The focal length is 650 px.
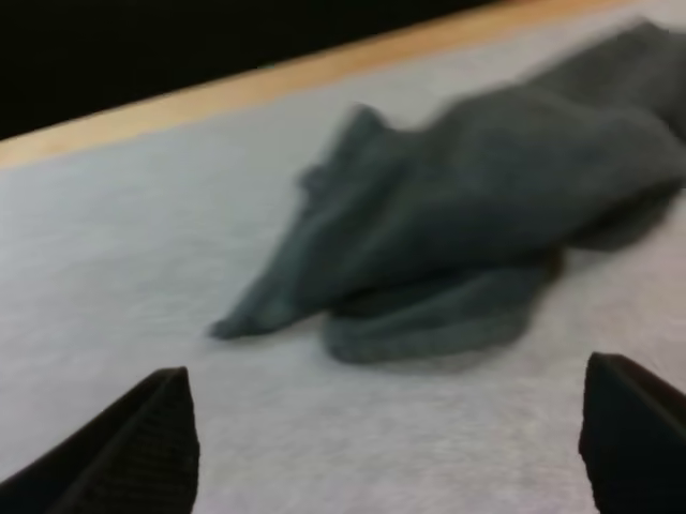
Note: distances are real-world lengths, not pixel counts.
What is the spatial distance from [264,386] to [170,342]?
9.4 centimetres

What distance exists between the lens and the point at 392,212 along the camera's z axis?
1.237ft

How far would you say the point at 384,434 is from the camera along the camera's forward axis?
37.5 cm

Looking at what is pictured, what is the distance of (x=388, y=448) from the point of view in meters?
0.370

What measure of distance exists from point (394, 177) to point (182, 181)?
0.241 m

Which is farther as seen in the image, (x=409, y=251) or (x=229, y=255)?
(x=229, y=255)

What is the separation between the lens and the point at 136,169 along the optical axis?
0.591 metres

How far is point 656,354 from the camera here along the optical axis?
33.3cm

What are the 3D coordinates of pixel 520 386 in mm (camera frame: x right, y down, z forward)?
(92, 64, 355)

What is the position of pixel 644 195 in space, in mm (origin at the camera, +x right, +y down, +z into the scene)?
(154, -38, 346)

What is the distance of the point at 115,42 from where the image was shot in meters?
0.801

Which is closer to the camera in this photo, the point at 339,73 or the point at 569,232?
the point at 569,232

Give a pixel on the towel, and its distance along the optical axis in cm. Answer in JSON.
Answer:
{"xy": [482, 237], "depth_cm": 35.4}

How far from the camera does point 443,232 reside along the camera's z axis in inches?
14.16

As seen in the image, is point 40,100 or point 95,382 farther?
point 40,100

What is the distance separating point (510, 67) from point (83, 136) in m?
0.424

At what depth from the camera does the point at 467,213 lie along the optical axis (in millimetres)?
352

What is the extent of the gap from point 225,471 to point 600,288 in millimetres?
249
